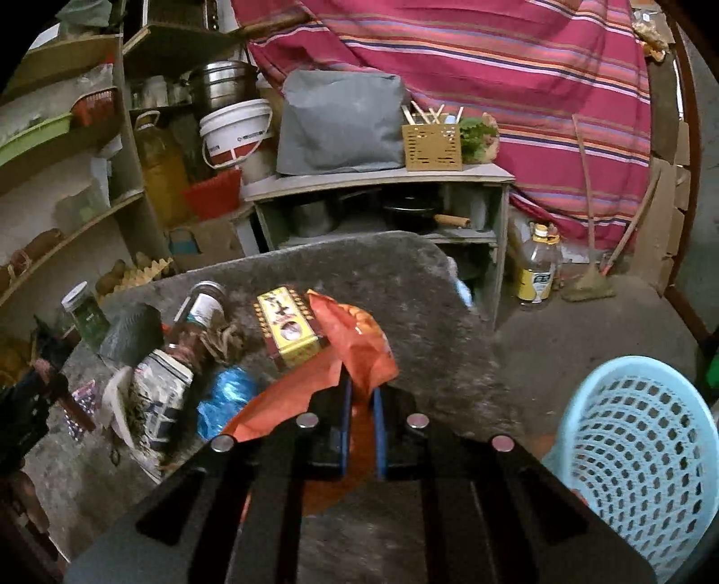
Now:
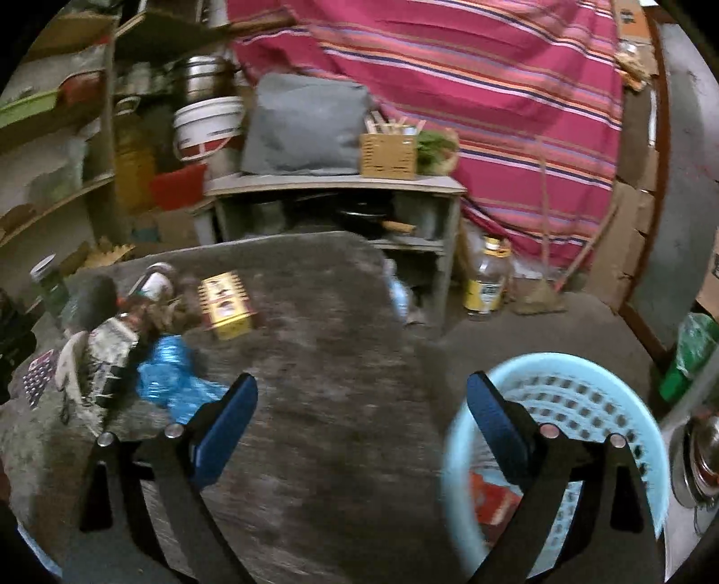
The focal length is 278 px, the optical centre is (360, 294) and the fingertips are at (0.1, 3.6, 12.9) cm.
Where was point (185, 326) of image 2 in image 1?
[243, 351]
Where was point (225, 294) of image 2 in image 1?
[286, 313]
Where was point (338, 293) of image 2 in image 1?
[412, 304]
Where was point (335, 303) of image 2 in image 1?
[411, 316]
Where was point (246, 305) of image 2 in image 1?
[313, 325]
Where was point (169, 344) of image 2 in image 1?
[230, 379]
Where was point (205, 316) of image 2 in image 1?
[267, 341]
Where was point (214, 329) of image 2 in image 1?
[280, 355]
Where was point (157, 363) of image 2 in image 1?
[220, 403]
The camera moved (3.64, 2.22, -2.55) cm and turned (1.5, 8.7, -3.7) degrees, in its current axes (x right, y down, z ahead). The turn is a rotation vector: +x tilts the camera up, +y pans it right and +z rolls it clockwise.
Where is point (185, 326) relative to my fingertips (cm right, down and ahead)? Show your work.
Match in image 1: (243, 351)
Lens distortion: noticeable, but triangulation still works here
Without the rotation = (243, 351) rotated by (-1.5, -8.7, 3.7) degrees = (184, 354)
Parallax in y = 354 - 326 = 28 px
Pixels from centre = 354 - 294 = 60 px
Depth = (focal length * move down - pixels from centre * move ahead) / parallax = (278 * 2.22 - 60 * (-2.55)) / 28 = (617.16 - (-153)) / 28 = 770.16 / 28 = 27.5 cm
Right of the camera ≈ -20.4 cm
Down from the camera ≈ 3.7 cm
From the fingertips = (right, down, depth) - fingertips = (-20.4, 3.7, 27.5) - (0.1, 3.6, 12.9) = (-20.5, 0.1, 14.6) cm
If I closed now, would that point be between the fingertips? no
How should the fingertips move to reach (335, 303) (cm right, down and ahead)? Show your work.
Match in image 1: (411, 316)
Lens distortion: small
Without the rotation = (411, 316) rotated by (-1.5, -8.7, 3.7) degrees = (367, 325)
Parallax in x = 367 - 335 = 32 px
Pixels from centre = 367 - 360 = 7 px
Depth = (focal length * move right - pixels from centre * move ahead) / parallax = (278 * 3.64 - 7 * (-2.55)) / 32 = (1011.92 - (-17.85)) / 32 = 1029.77 / 32 = 32.2 cm
Right of the camera = (x - centre x) * depth / focal length = (335 - 360) * 32.2 / 278 = -2.9 cm
Down from the camera = (y - centre y) * depth / focal length = (303 - 294) * 32.2 / 278 = 1.0 cm
From the fingertips = (right, down, depth) - fingertips = (-2.9, 1.0, 32.2) - (0.1, 3.6, 12.9) = (-3.0, -2.6, 19.3) cm
If I closed now, would that point be between the fingertips? no
